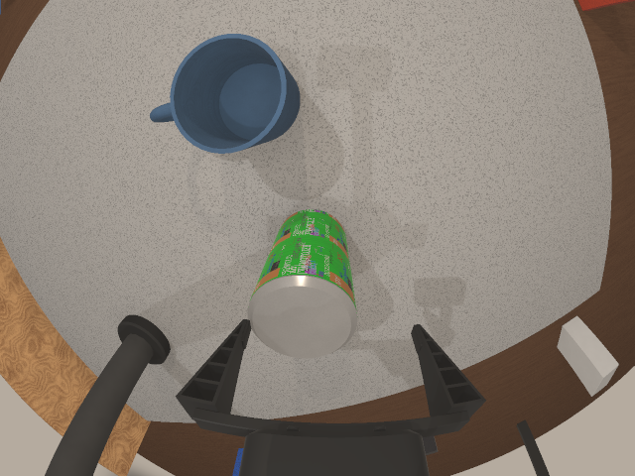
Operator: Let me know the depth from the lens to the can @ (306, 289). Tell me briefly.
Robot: Estimated at 0.139m.
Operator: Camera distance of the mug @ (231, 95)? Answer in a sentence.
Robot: The depth is 0.204m.
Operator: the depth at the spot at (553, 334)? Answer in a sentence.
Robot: Its depth is about 1.250m.
